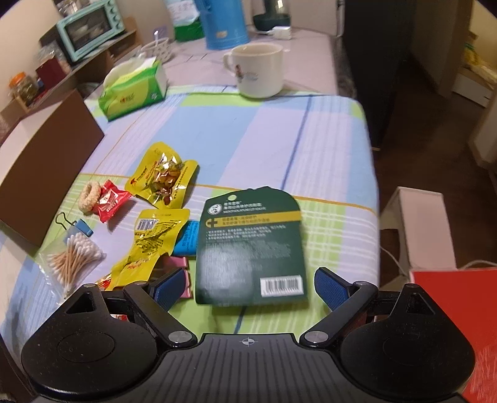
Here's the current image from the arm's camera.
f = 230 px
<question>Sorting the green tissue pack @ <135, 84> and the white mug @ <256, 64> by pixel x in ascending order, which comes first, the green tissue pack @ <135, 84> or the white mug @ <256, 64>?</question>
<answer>The green tissue pack.</answer>
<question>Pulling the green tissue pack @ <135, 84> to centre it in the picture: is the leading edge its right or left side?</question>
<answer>Right.</answer>
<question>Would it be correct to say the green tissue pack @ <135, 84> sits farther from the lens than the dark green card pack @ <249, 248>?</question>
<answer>Yes.</answer>
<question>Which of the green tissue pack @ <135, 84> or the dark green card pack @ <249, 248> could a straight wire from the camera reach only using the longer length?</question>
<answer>The green tissue pack.</answer>
